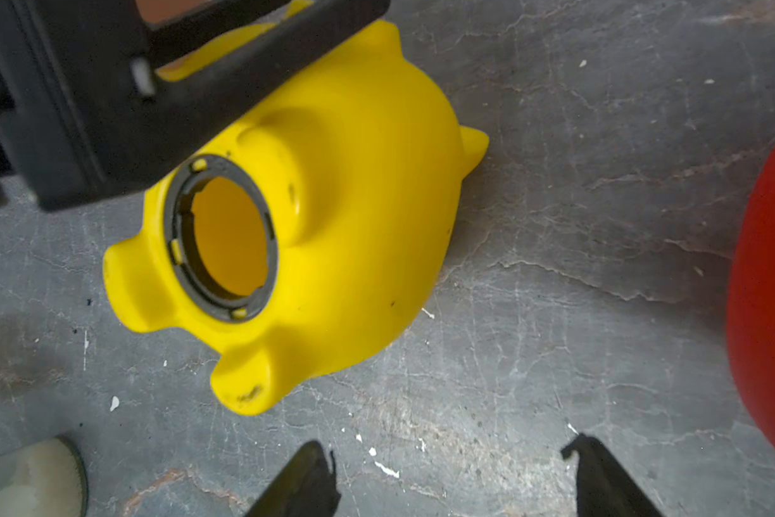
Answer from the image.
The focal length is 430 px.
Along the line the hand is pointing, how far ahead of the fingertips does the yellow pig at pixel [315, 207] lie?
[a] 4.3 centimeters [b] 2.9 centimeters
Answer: [b] 2.9 centimeters
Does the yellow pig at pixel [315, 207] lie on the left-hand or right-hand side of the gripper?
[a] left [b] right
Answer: [a] left
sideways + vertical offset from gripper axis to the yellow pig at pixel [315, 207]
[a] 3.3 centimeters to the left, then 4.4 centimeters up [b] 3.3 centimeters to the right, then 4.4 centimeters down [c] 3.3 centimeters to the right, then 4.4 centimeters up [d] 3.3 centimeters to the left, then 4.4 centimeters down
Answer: [a] 3.3 centimeters to the left, then 4.4 centimeters up
